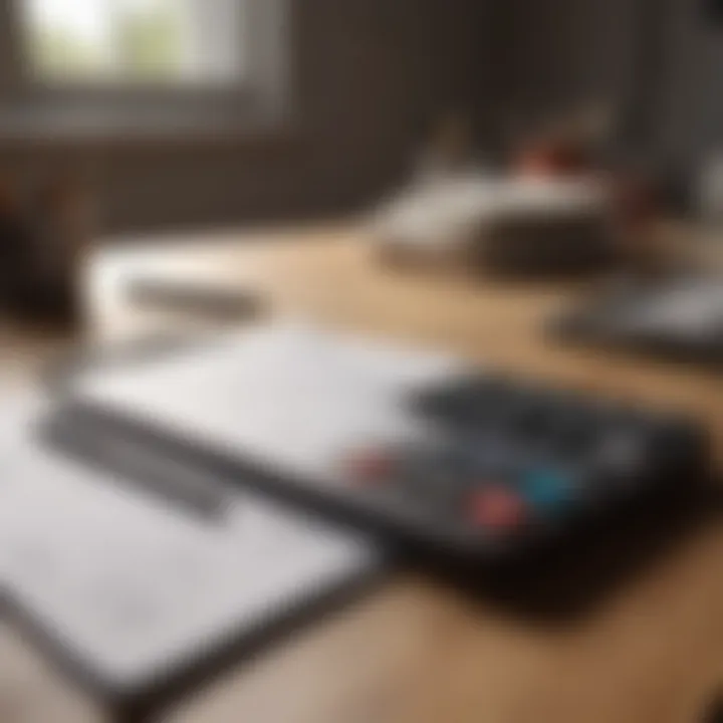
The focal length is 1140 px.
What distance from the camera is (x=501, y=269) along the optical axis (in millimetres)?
1247

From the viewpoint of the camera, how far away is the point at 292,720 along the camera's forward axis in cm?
40

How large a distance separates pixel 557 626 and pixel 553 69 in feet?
7.30

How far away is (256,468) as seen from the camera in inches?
23.2

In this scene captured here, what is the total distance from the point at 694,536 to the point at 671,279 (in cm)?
64

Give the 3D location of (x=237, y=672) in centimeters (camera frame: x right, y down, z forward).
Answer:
(-5, 12, 43)

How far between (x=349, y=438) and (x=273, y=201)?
5.85ft

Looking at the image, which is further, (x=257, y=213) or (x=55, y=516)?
(x=257, y=213)

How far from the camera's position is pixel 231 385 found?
2.40 ft

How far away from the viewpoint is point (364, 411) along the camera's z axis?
673mm

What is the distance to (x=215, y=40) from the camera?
233cm

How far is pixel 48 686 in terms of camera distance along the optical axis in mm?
417

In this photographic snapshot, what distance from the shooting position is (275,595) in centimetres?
47

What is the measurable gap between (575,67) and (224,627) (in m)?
2.24

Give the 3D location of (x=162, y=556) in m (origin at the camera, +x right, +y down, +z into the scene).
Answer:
(-0.09, 0.09, 0.51)

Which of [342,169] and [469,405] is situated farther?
[342,169]

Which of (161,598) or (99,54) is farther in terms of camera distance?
(99,54)

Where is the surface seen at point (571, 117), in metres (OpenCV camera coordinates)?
(0.33, -0.38, 1.78)

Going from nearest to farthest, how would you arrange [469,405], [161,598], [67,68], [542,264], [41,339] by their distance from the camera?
[161,598]
[469,405]
[41,339]
[542,264]
[67,68]

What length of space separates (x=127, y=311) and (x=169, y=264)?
0.21 metres

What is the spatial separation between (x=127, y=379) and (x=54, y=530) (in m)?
0.23

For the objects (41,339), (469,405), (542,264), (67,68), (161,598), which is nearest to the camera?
(161,598)

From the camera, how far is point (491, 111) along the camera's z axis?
2541 mm
